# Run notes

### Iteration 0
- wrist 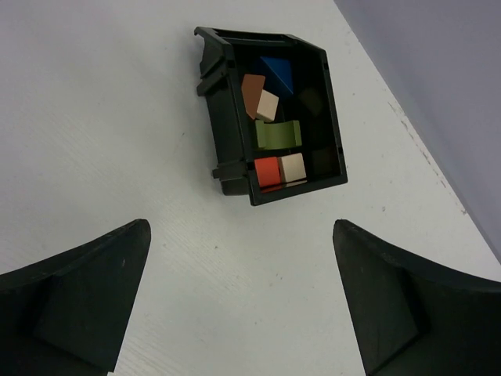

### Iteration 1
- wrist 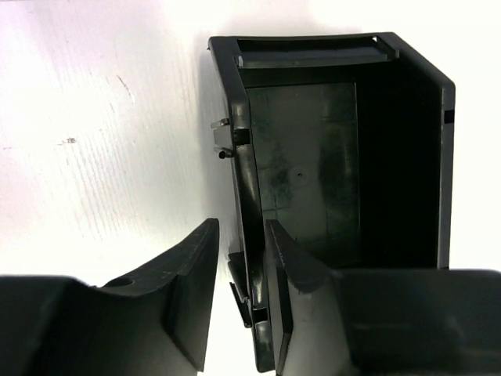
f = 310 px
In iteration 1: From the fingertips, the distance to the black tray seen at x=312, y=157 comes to 10.1 centimetres.
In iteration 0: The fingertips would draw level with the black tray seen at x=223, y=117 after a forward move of 16.9 centimetres.
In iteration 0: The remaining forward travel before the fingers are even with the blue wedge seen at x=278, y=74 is 24.4 centimetres.
